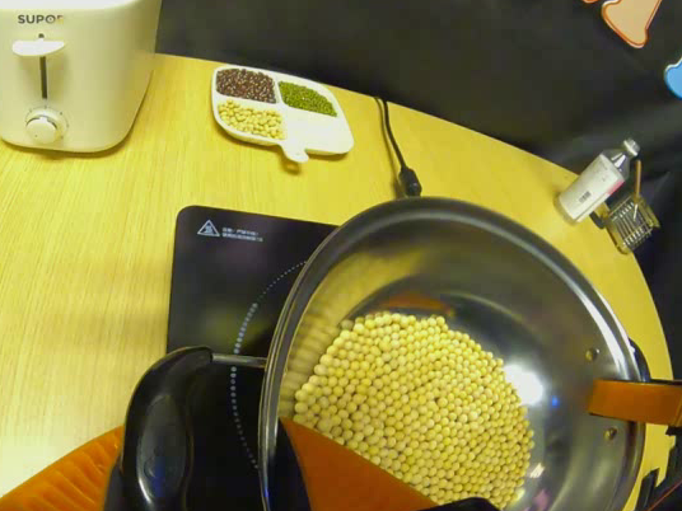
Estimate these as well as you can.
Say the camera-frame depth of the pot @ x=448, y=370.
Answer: Around 23.7 cm
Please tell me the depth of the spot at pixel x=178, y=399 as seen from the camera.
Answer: Around 11.0 cm
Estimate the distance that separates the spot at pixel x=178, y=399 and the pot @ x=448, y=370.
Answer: Around 17.4 cm
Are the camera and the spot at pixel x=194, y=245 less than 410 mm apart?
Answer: Yes
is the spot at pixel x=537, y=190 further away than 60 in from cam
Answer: No
